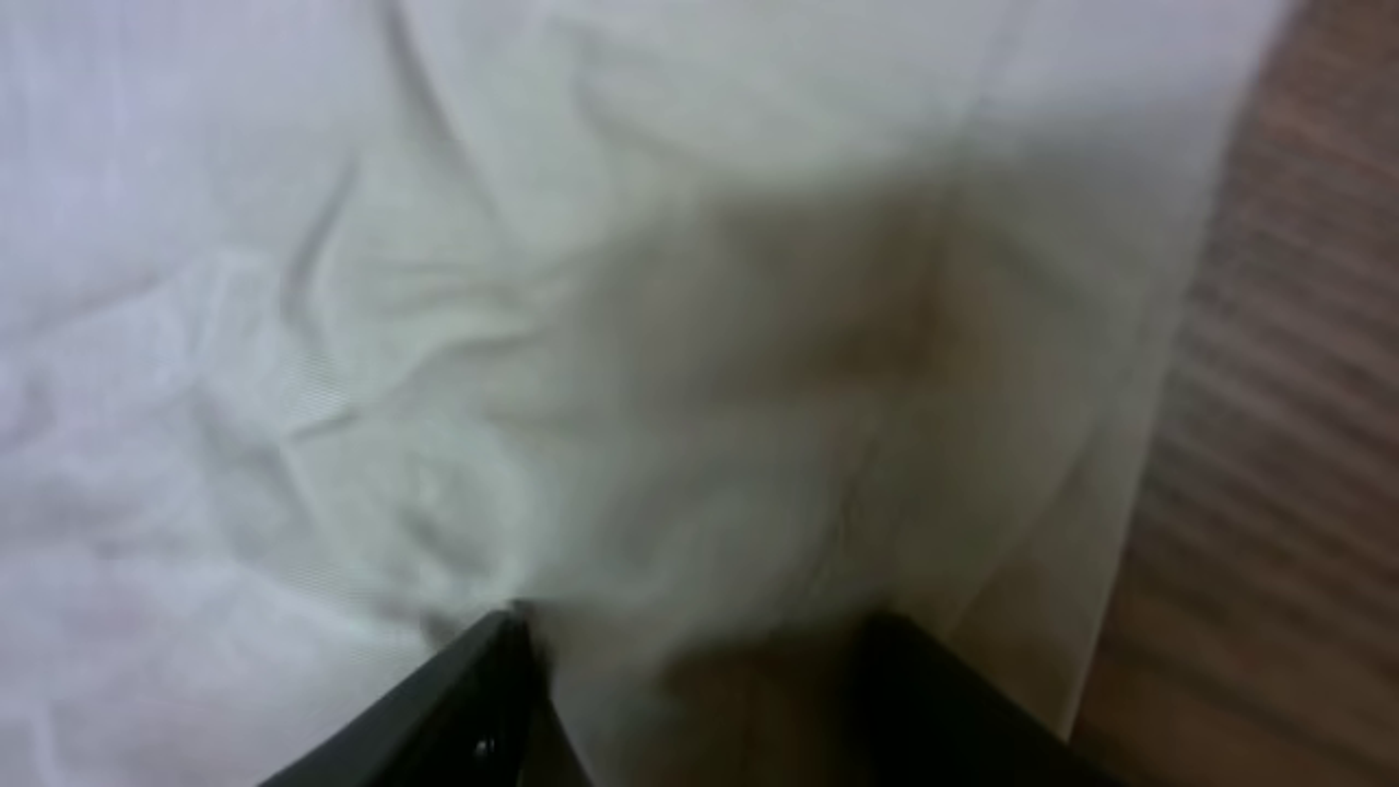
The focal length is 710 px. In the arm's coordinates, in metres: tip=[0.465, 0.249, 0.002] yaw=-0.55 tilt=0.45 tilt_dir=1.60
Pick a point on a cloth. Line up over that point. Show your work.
Cloth: at (619, 309)
Spot straight below the gripper: (710, 620)
Offset right in the image ≈ -0.016 m
Offset up in the image ≈ 0.047 m
Image right, in the arm's axes = (cos(yaw), sin(yaw)) = (cos(-0.55), sin(-0.55)) = (0.853, -0.523)
Image up, in the arm's axes = (-sin(yaw), cos(yaw)) = (0.523, 0.853)
Move = offset right × image right + offset up × image up = -0.016 × (0.853, -0.523) + 0.047 × (0.523, 0.853) = (0.011, 0.048) m
Target = tip + move = (0.465, 0.249) + (0.011, 0.048) = (0.476, 0.297) m
Length of the move = √(0.011² + 0.048²) = 0.049 m
Already lined up (within 0.02 m)? 0.049 ≥ 0.02, so no
